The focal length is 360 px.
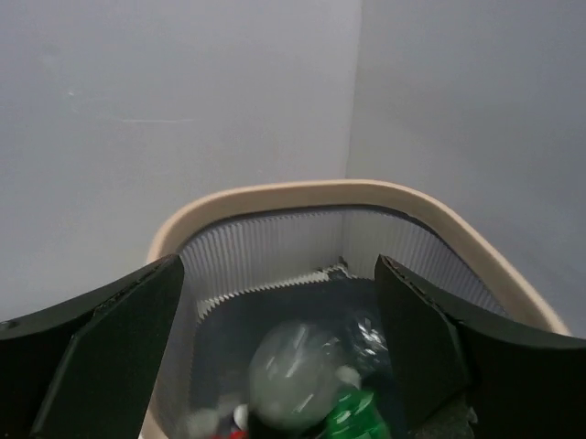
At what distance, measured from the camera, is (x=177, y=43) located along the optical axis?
18.54 inches

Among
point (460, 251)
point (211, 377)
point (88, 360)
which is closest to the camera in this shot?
point (88, 360)

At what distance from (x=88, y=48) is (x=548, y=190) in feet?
1.757

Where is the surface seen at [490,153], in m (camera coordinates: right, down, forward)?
(0.210, -0.077, 0.380)

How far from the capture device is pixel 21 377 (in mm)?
62

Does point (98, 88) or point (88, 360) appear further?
point (98, 88)

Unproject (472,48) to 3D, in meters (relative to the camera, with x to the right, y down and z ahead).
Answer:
(0.189, -0.187, 0.373)

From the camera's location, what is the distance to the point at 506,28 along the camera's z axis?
0.335 metres

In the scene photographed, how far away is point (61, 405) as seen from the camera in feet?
0.241

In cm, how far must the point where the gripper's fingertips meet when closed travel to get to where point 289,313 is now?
25.2

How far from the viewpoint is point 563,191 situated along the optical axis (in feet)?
1.040

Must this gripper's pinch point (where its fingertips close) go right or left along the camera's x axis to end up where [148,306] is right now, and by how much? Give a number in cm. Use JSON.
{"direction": "left", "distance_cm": 4.1}

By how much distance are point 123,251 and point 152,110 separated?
0.782 feet

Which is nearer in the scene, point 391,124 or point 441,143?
point 441,143

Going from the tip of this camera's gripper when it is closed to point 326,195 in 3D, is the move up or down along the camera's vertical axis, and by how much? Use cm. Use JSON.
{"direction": "up", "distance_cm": 4.5}

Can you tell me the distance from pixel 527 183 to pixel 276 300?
278mm

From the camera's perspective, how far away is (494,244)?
15.69 inches

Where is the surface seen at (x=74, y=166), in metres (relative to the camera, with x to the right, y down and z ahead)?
(-0.307, -0.082, 0.499)

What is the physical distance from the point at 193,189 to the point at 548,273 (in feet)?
1.595

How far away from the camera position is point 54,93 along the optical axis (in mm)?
448

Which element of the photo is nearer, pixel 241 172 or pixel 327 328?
pixel 327 328

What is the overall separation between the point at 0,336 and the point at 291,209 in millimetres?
288

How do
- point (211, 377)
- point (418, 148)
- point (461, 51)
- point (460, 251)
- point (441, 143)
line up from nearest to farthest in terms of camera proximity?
point (460, 251) < point (211, 377) < point (461, 51) < point (441, 143) < point (418, 148)

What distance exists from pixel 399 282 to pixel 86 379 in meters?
0.093

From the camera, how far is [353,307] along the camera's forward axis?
1.314 ft

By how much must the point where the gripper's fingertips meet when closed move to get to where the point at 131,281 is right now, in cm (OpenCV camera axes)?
(-4.4, 0.1, -3.8)

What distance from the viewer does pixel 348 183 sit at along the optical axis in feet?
1.123
